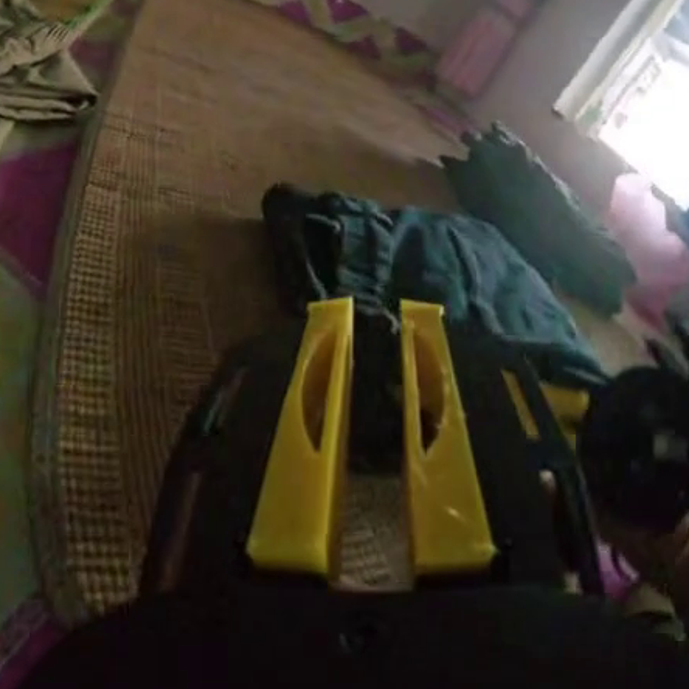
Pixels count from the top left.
the spot at column 107, row 75 or the spot at column 455, row 481 in front	The spot at column 455, row 481
camera-nearest of the spot at column 398, row 47 and the spot at column 3, row 169	The spot at column 3, row 169
range to the spot at column 145, row 298	328 mm
the spot at column 593, row 19 camera range	1401 mm
